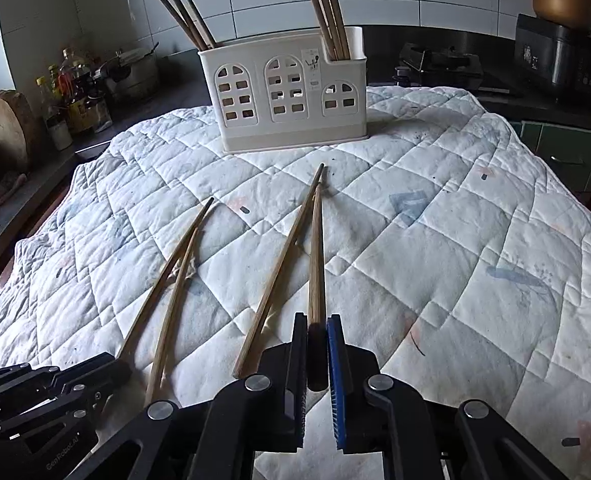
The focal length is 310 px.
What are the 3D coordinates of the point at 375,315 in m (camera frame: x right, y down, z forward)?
(0.052, 0.049, 0.194)

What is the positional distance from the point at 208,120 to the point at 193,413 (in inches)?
21.26

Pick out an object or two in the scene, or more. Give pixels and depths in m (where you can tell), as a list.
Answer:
- dark appliance [561, 52]
- loose chopstick [278, 267]: 0.229 m
- round wooden board [5, 123]
- white utensil holder [291, 91]: 0.339 m

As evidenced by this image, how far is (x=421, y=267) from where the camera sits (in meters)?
0.217

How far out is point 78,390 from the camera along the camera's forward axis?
0.126m

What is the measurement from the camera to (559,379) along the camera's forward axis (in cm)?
12.8

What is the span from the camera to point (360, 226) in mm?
261

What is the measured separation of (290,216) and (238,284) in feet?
0.278

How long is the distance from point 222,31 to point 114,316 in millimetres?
1084

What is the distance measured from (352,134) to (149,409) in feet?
1.235

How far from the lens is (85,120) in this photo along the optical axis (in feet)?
2.425

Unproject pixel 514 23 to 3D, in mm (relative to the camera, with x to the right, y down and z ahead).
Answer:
(832, -857, 760)

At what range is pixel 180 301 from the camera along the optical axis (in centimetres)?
22.2

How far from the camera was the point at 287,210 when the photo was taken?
0.944ft

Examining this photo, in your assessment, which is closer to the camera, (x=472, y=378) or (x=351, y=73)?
(x=472, y=378)

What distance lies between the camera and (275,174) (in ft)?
1.113

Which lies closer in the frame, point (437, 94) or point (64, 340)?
point (64, 340)

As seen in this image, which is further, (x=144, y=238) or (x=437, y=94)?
(x=437, y=94)
